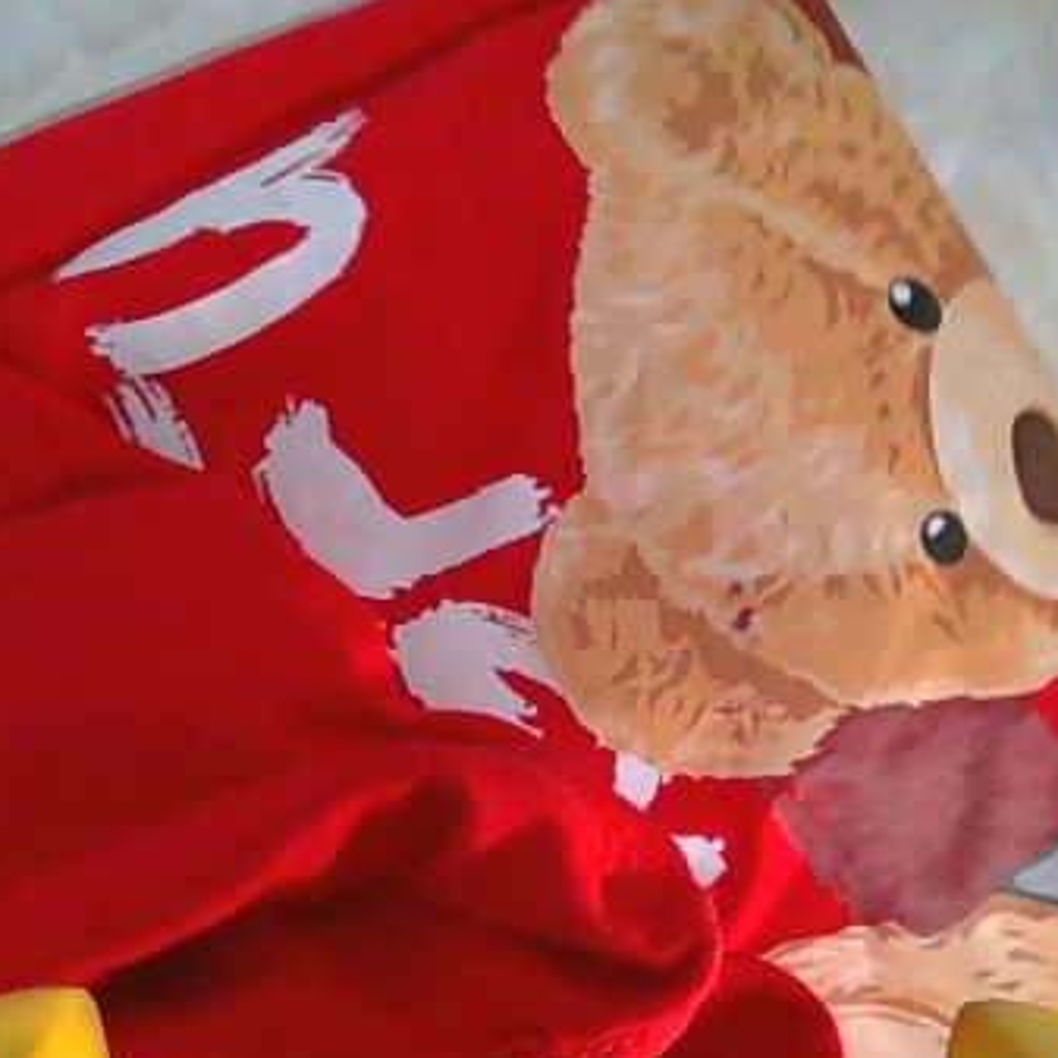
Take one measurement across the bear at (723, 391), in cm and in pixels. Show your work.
Real size: about 11.0 cm
Opposite edges: (547, 95), (909, 705)
Apparent size = sqrt((909 - 547)^2 + (705 - 95)^2) = 709 px
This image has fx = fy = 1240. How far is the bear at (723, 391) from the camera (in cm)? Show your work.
Distance from the camera = focal length * real size / apparent size = 1240 * 11.0 / 709 = 19.2 cm
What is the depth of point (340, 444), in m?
0.196
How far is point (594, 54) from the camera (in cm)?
19.8
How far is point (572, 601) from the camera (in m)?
0.190
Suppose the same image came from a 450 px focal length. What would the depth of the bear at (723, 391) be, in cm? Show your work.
Distance from the camera = focal length * real size / apparent size = 450 * 11.0 / 709 = 7.0 cm
